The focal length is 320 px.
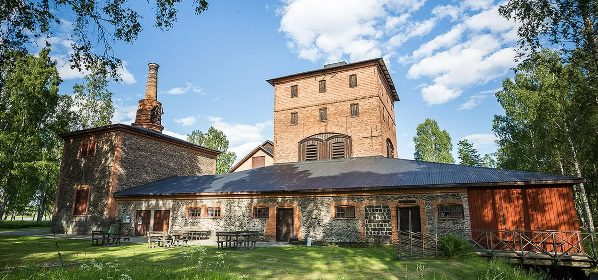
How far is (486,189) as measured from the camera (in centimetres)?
1463

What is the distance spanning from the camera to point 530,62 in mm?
13571

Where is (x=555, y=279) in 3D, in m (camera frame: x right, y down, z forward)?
(9.22, 5.02, 11.54)

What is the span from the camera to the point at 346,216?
1684 cm

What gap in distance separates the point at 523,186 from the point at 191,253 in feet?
46.2

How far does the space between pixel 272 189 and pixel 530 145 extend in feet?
75.5

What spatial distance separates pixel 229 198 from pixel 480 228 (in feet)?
44.8

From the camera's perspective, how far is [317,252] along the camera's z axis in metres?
13.5

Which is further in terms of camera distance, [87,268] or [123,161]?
[123,161]

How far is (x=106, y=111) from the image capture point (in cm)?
3524

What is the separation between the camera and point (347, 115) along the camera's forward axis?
25.1m

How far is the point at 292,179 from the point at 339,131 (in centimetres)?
693

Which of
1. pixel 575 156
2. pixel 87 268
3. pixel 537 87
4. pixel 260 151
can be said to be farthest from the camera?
pixel 260 151

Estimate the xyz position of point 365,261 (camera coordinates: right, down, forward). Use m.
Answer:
(2.27, 4.18, 11.00)

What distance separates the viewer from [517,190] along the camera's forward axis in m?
14.2

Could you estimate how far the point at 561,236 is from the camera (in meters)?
13.2

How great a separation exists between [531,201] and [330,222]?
9.17m

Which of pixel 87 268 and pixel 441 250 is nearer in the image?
pixel 87 268

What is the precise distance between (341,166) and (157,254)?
1278 centimetres

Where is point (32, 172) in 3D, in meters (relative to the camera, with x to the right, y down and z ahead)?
(-22.05, 2.72, 26.37)

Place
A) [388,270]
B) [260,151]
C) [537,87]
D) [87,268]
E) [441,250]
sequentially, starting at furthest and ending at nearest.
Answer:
1. [260,151]
2. [537,87]
3. [441,250]
4. [388,270]
5. [87,268]

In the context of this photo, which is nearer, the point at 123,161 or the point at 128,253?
the point at 128,253

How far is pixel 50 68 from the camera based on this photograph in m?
27.6
